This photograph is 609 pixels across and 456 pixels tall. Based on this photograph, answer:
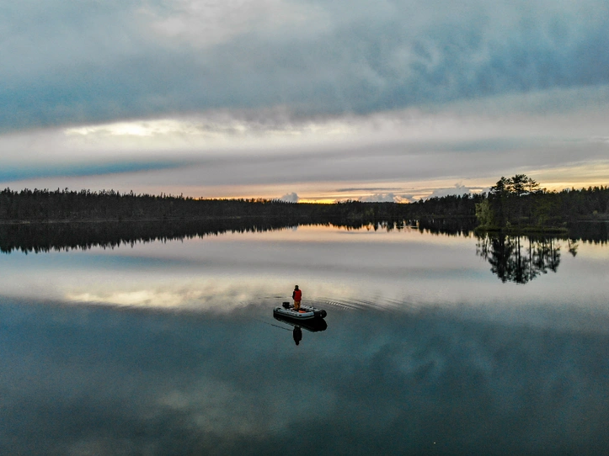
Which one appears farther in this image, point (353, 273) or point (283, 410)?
point (353, 273)

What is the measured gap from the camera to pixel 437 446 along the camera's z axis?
14.4 meters

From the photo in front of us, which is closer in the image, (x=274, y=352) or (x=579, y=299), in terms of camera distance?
(x=274, y=352)

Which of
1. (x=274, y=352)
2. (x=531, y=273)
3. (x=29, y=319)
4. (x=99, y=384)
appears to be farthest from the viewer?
(x=531, y=273)

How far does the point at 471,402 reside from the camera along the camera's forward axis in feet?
55.9

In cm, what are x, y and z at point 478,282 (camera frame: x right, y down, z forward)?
(1656, 521, 4211)

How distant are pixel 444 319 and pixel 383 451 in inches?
617

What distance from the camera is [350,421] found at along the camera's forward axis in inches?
628

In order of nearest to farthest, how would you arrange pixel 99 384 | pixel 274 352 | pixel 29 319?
1. pixel 99 384
2. pixel 274 352
3. pixel 29 319

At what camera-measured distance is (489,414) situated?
1622cm

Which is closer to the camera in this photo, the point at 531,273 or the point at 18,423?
the point at 18,423

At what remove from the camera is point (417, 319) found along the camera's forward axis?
93.1 ft

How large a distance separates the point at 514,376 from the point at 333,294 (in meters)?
18.5

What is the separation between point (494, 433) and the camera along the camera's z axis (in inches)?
592

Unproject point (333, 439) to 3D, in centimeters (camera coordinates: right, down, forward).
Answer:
(100, 716, 1490)

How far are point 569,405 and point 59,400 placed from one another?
19.9m

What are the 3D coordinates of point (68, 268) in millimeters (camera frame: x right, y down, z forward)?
(-29996, 5228, 56095)

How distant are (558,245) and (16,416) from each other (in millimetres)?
83074

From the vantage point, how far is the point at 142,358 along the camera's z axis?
22223mm

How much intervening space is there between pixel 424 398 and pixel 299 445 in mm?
5688

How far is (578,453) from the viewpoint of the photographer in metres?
13.8

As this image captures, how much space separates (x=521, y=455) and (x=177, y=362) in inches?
597

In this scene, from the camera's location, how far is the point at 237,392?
18056mm
